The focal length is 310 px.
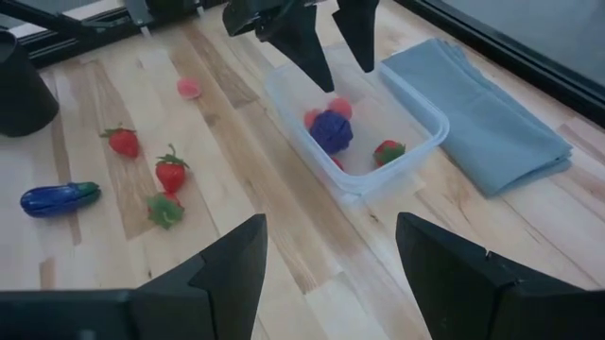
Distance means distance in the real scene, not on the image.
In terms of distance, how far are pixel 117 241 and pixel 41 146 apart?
211mm

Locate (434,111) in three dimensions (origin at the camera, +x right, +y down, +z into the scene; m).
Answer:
(0.119, -0.055, 0.282)

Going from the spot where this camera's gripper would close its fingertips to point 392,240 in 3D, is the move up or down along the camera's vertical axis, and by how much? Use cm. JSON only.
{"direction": "down", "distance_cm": 5.0}

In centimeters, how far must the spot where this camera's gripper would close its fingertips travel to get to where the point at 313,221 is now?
21.7

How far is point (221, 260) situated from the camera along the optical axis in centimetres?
7.0

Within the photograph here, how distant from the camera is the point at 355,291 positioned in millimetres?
281

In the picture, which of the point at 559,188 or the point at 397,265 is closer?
the point at 397,265

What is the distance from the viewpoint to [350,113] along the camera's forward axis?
0.388 m

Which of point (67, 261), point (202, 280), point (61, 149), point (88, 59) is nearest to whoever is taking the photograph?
point (202, 280)

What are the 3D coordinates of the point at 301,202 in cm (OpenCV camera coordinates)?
(-0.4, 3.4, 33.8)

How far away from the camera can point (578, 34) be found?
1.890 m

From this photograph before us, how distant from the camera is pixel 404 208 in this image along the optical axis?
0.324 m

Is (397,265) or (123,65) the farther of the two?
(123,65)

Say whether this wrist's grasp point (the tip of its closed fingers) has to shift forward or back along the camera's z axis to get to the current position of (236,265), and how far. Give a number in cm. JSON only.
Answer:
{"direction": "back", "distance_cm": 3.8}

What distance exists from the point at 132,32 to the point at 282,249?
499 millimetres

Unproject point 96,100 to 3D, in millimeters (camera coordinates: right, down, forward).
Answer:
(-313, -108, 460)

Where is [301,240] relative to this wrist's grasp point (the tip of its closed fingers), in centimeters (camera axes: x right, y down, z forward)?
(-1.4, 5.1, 20.4)

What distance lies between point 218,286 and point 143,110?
45.0cm

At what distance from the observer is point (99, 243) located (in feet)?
1.072

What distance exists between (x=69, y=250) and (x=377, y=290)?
321mm

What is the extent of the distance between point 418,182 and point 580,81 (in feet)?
0.857

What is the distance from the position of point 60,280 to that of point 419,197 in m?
0.380

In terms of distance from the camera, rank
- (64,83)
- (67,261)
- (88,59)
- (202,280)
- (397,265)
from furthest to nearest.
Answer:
(88,59) → (64,83) → (67,261) → (397,265) → (202,280)

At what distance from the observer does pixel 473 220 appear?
1.021ft

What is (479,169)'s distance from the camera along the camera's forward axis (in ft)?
1.079

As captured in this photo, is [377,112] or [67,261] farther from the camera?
[377,112]

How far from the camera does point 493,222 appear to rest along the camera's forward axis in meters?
0.308
